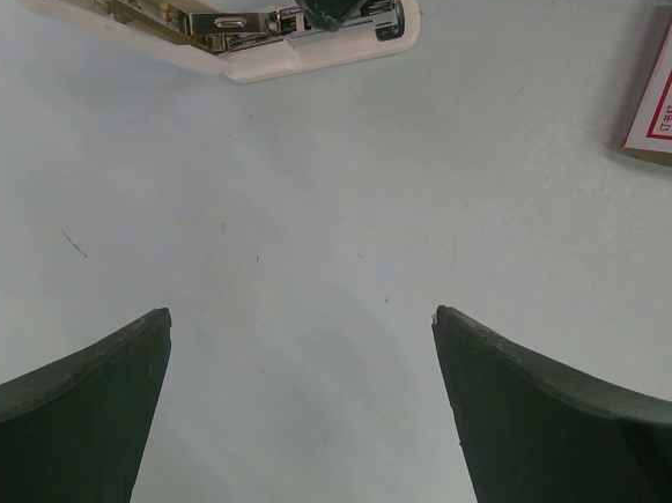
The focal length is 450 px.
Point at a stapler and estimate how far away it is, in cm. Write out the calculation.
Location: (349, 16)
Opposite edges: (44, 15), (419, 15)
Span in pixels = 419 - 44 = 375 px
Real span ~ 16.4 cm
Distance from the camera = focal length * real span / span in pixels = 450 * 16.4 / 375 = 19.7 cm
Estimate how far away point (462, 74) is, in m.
0.219
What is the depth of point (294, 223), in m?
0.241
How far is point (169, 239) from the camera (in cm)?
26.3
